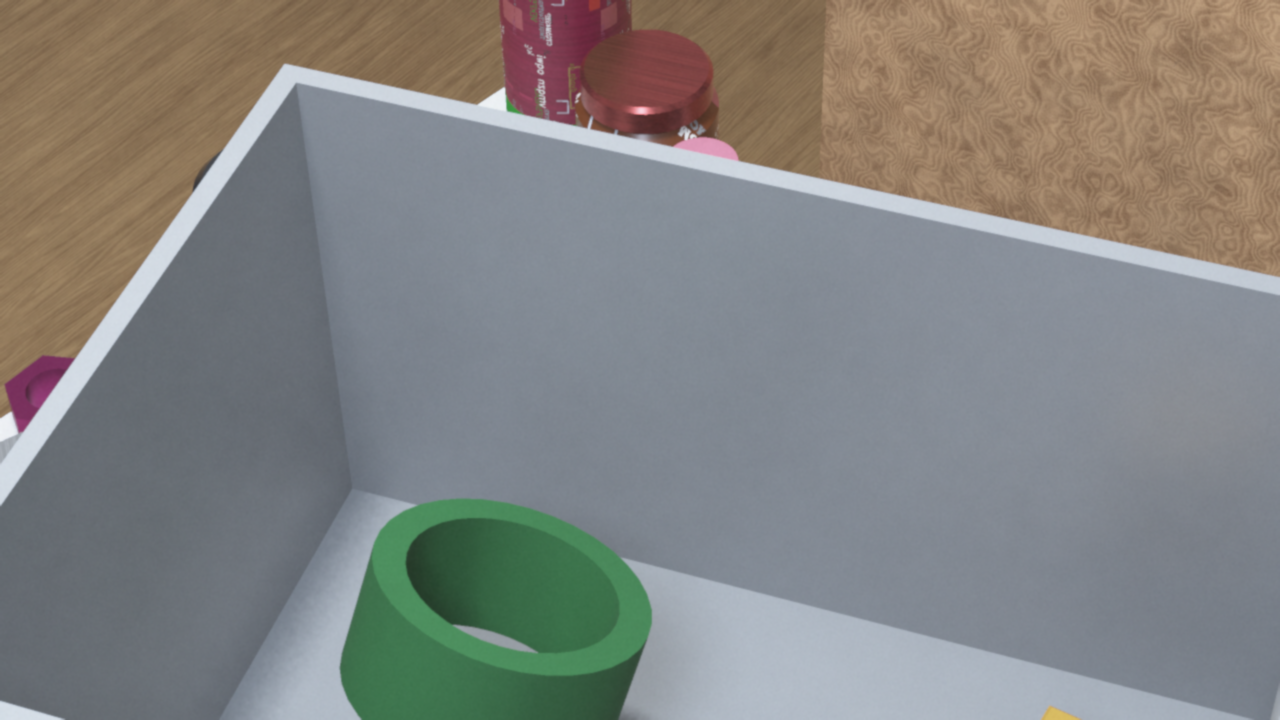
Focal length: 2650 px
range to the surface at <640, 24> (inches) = 102.6
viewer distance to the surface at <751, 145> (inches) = 97.4
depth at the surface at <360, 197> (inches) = 38.7
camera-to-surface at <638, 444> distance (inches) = 40.4
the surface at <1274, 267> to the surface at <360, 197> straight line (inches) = 24.3
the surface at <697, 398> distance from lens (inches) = 39.2
